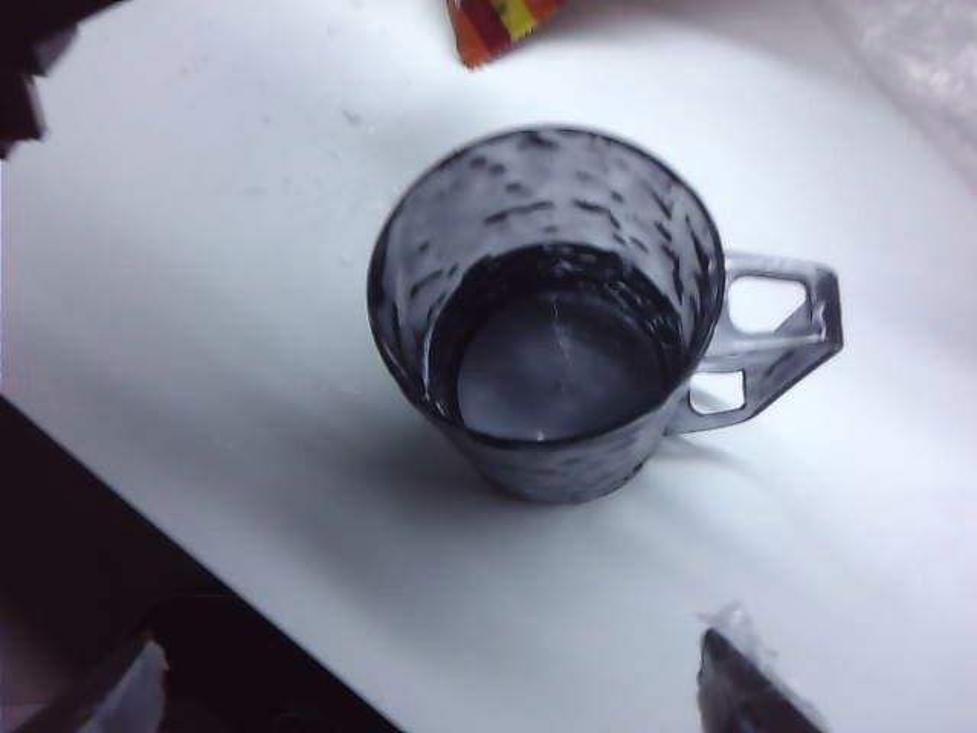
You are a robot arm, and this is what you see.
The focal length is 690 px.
What's the fingertip-to-target distance if the target is the cup seen at (550, 315), in cm? Answer in JSON.
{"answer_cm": 15.5}

